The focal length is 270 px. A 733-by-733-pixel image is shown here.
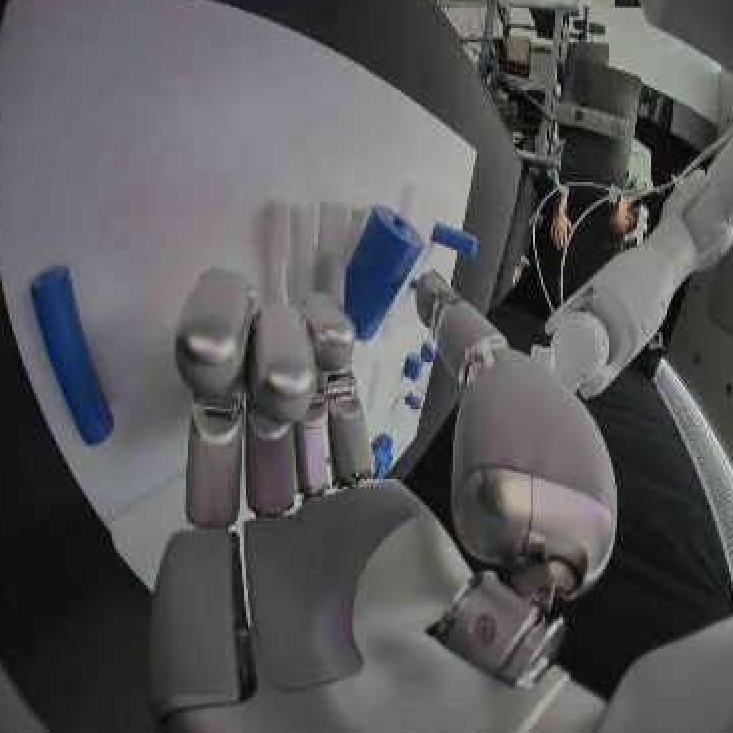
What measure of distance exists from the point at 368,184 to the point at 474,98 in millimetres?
208

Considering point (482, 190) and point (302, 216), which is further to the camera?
point (482, 190)

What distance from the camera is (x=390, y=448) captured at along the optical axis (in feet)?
1.091

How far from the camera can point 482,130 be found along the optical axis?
0.898ft

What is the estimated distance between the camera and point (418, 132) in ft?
0.571

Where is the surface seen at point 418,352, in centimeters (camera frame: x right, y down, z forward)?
(6.1, -1.3, 31.6)

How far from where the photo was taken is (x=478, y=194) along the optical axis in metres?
0.327

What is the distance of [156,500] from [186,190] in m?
0.121

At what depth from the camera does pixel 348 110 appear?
12.0 centimetres

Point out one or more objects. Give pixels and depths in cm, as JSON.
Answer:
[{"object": "cylinder", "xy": [380, 268], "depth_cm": 14.8}]

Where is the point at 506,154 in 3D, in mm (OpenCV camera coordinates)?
(258, -307, 391)

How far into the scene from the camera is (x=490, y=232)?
440 millimetres

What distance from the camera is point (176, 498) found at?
0.399 ft

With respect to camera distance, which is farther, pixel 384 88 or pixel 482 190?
pixel 482 190

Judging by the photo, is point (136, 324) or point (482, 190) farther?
point (482, 190)

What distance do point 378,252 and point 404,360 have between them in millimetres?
163

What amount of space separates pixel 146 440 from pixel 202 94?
11.8 cm

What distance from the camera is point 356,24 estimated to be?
0.098 m
